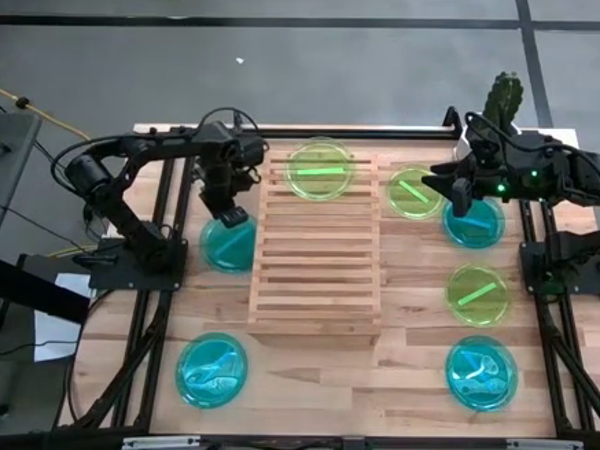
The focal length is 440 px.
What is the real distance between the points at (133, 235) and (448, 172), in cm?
61.6
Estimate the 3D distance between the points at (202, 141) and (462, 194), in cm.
48.3
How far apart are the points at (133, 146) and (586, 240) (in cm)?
85.9
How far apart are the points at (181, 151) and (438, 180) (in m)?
0.460
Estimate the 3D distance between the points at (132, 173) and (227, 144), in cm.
19.4
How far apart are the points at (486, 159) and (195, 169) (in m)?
0.671
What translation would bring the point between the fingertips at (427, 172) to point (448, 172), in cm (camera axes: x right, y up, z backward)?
3.7, 0.0, -0.3
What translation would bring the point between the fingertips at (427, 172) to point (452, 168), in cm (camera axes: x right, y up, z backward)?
4.3, 0.7, 0.4
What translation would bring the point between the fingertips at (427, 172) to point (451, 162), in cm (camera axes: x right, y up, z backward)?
4.0, 1.7, 0.6
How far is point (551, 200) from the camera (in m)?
0.670
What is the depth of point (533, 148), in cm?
60.2
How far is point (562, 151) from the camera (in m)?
0.585
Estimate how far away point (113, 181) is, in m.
0.692
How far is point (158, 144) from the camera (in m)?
0.743
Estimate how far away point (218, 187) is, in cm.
94.9
